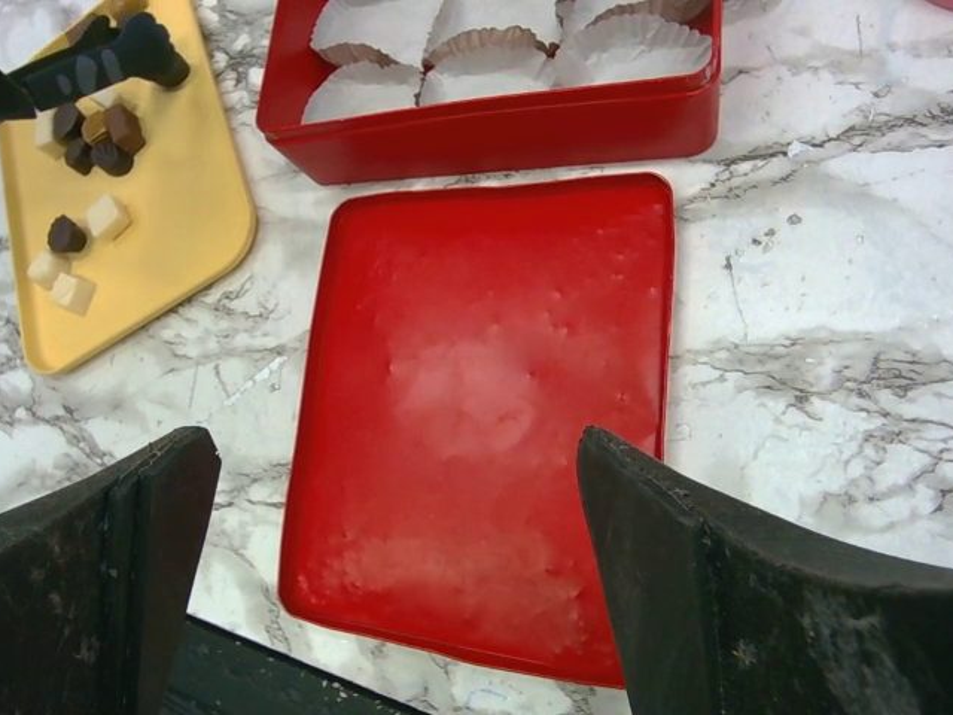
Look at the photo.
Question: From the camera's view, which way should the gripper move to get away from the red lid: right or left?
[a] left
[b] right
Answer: [a] left

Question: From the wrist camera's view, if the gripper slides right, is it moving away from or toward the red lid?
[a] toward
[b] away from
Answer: [a] toward

